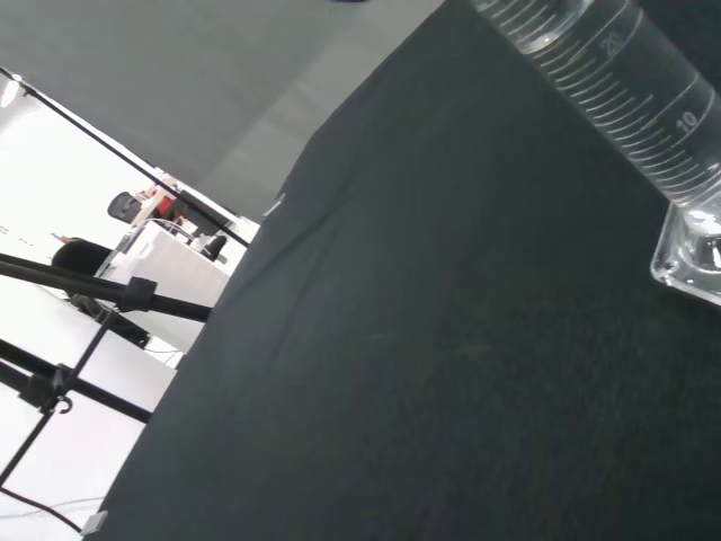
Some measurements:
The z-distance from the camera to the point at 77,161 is 6.81 m.
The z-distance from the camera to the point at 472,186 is 0.38 m.
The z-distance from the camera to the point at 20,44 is 1.75 m.
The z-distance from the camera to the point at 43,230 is 6.77 m.
